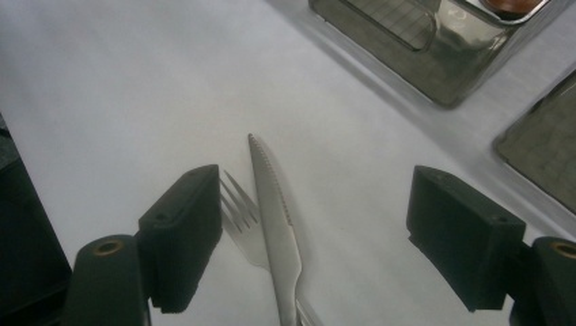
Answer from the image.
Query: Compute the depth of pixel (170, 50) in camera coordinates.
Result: 25.8 cm.
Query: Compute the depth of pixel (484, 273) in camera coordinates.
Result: 6.8 cm.
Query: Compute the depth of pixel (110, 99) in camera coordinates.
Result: 24.6 cm.
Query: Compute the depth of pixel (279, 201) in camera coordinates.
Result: 19.2 cm.
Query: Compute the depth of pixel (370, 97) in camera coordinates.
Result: 21.7 cm.
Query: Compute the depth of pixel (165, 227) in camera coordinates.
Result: 6.5 cm.
